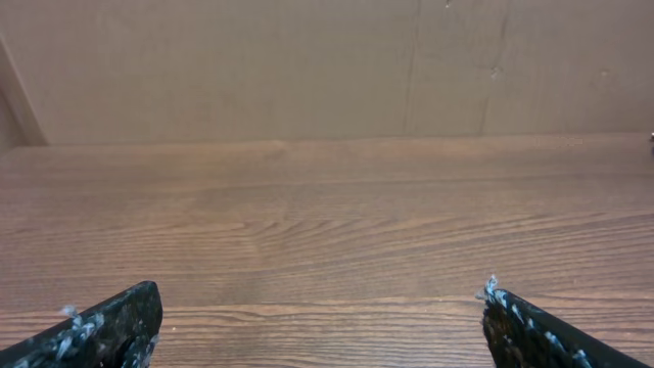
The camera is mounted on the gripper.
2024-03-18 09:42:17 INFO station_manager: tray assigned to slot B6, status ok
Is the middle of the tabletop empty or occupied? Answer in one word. Empty
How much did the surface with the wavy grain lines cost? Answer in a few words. Can't tell from the photo.
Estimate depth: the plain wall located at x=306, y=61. 556 millimeters
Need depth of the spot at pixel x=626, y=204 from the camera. 419 millimeters
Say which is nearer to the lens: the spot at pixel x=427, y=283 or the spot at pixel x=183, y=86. the spot at pixel x=427, y=283
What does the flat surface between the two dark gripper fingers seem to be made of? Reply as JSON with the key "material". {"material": "wood"}
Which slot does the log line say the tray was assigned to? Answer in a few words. Slot B6
